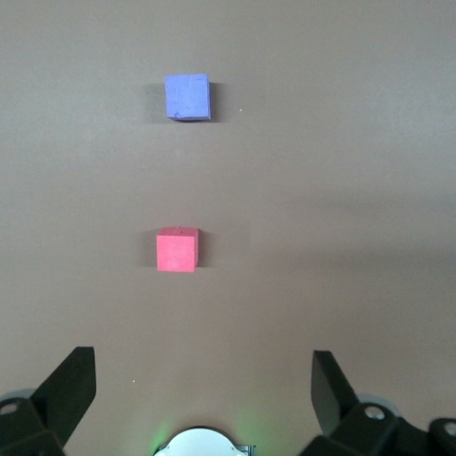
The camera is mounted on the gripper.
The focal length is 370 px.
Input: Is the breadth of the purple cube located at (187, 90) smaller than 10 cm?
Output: yes
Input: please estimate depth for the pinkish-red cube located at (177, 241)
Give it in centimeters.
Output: The pinkish-red cube located at (177, 241) sits about 57.8 cm away.
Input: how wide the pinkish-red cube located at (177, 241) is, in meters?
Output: That'd be about 0.065 m.
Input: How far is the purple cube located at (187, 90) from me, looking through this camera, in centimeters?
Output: Looks like 52.7 cm.
